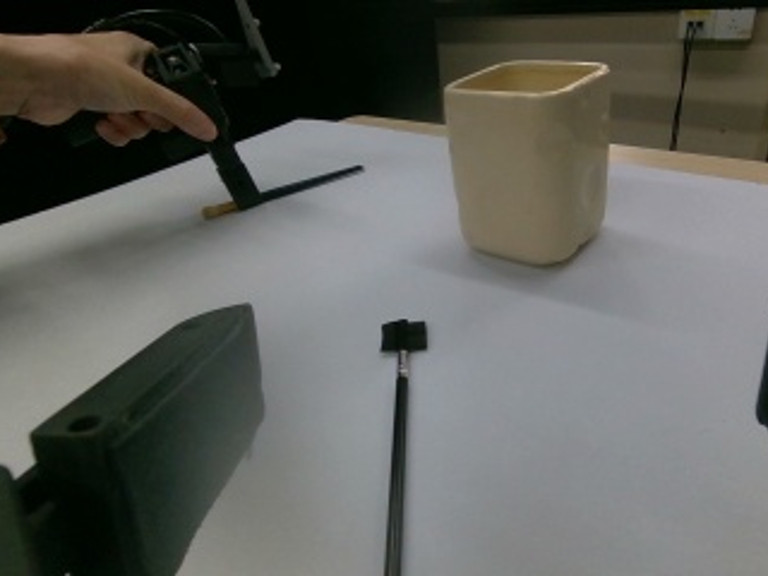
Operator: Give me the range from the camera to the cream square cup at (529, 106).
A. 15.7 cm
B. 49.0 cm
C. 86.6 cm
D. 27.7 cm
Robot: D
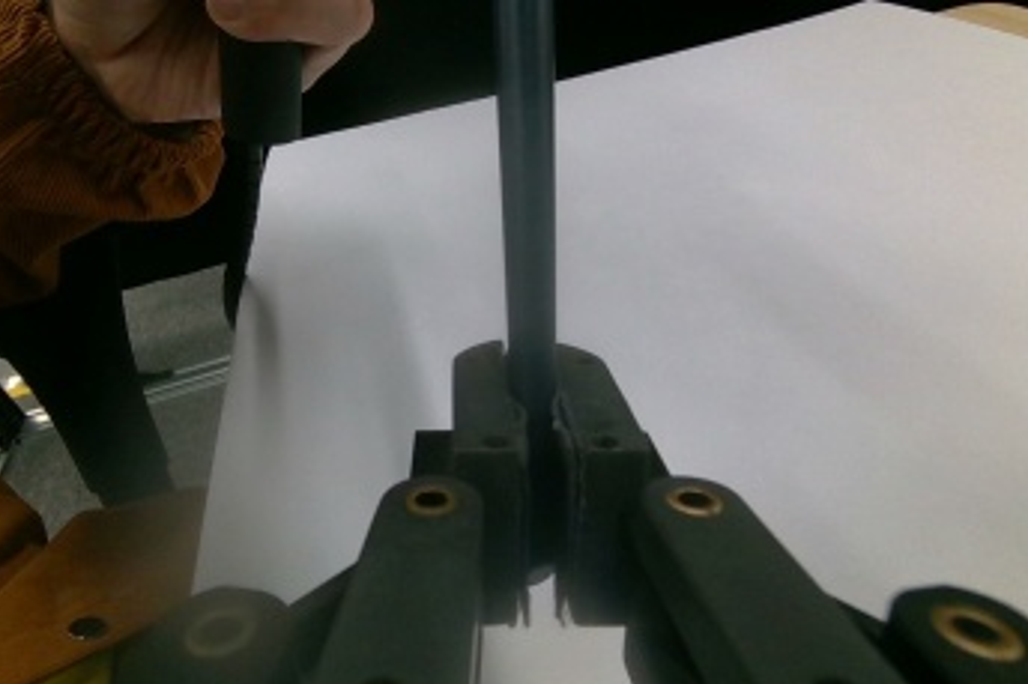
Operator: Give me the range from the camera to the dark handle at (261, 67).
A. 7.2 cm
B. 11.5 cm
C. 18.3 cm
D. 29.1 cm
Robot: C
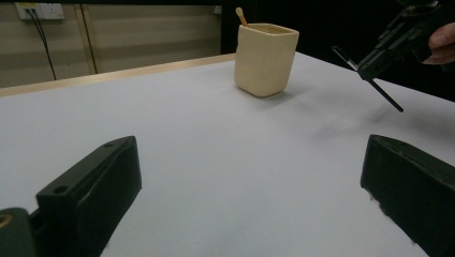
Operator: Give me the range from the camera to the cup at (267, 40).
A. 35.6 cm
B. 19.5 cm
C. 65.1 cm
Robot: A
